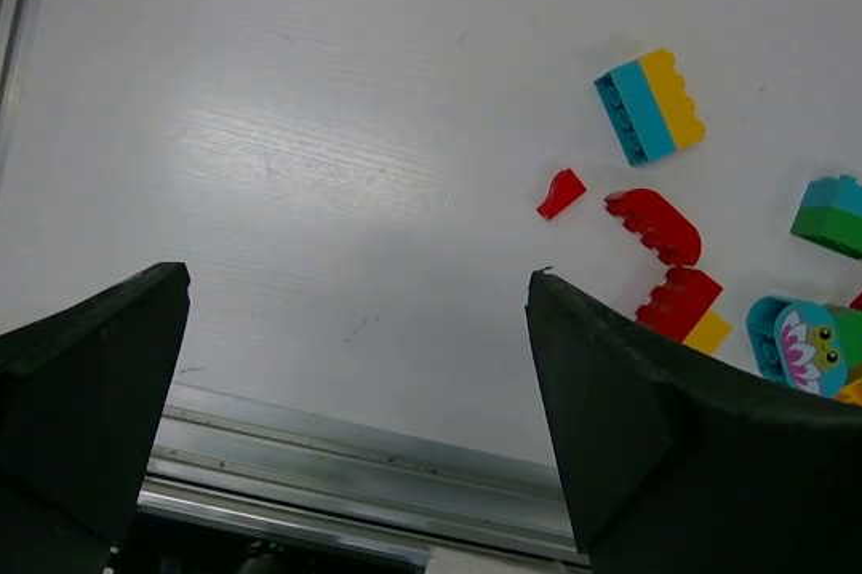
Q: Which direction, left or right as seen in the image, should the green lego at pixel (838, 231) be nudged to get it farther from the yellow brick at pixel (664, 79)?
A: Right.
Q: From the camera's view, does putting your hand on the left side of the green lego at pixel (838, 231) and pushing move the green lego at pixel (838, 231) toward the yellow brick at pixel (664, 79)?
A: No.
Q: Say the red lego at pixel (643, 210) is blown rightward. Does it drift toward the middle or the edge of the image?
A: The edge.
